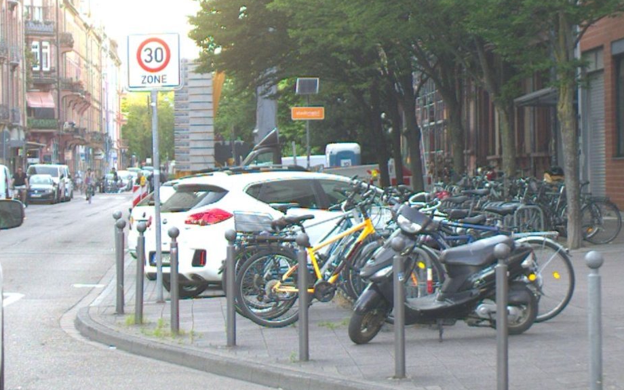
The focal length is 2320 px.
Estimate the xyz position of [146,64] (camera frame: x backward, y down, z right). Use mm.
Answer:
(-24779, -1388, -1763)

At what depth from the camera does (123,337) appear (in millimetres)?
20950

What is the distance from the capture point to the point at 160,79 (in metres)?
25.1

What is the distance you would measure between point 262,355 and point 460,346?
154 centimetres

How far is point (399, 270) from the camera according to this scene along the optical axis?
59.6ft

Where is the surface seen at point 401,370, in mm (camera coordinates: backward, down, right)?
(-16567, 1240, 639)

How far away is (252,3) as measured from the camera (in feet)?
191

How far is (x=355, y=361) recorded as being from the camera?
17.3 metres

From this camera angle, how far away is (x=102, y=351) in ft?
65.2

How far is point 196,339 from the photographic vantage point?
1960 cm

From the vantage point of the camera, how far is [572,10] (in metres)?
35.7

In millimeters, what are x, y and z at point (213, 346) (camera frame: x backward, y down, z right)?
(-18853, 1228, -798)

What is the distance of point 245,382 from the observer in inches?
675
